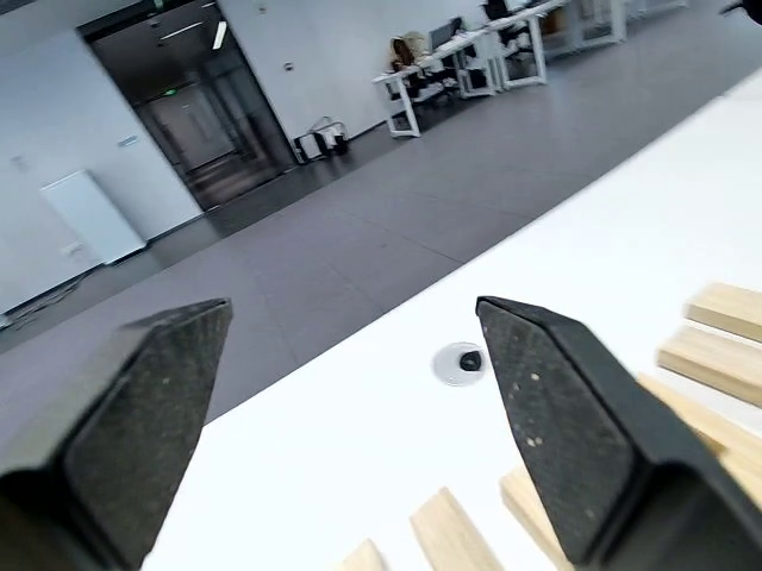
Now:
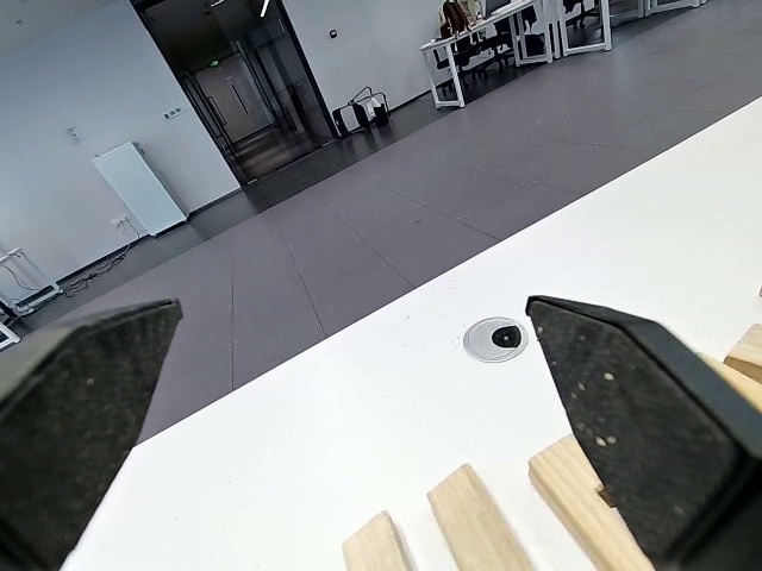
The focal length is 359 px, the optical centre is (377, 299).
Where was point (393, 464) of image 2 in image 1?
[374, 493]
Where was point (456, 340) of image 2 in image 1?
[426, 364]
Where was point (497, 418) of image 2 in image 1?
[468, 439]
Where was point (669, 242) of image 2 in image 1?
[607, 267]
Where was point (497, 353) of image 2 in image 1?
[463, 377]
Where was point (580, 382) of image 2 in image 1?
on the gripper
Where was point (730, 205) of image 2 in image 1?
[656, 232]
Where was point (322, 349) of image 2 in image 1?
[296, 381]
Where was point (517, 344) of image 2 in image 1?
[479, 367]
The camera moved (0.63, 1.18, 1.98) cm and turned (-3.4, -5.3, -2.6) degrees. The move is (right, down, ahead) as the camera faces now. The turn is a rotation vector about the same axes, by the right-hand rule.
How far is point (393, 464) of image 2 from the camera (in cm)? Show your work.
Match in image 1: (374, 493)
Lens distortion: small
With the camera's turn undone = (374, 493) rotated by (3.4, 5.3, 2.6) degrees = (399, 467)
Shift in x = 399 - 393 = 6 px, too small to triangulate
Estimated depth ≈ 30.2 cm
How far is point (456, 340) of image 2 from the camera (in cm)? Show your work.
Match in image 1: (426, 364)
Lens distortion: small
With the camera's turn undone = (426, 364) rotated by (3.4, 5.3, 2.6) degrees = (457, 346)
Shift in y = 346 - 340 = 6 px, too small to triangulate
Estimated depth ≈ 39.3 cm
